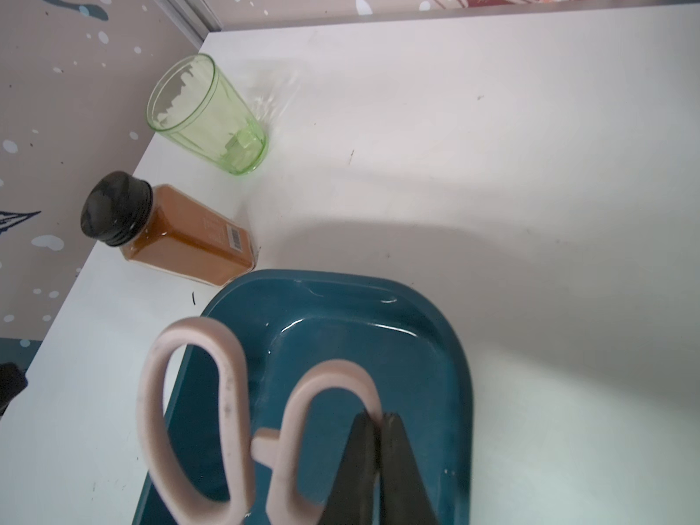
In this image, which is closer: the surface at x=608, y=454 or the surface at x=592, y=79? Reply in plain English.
The surface at x=608, y=454 sits closer.
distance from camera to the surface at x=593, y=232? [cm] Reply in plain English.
The surface at x=593, y=232 sits about 17 centimetres away.
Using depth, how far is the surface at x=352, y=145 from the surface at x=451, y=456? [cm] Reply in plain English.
23 centimetres
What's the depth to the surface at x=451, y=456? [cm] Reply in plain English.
It's roughly 16 centimetres from the lens.
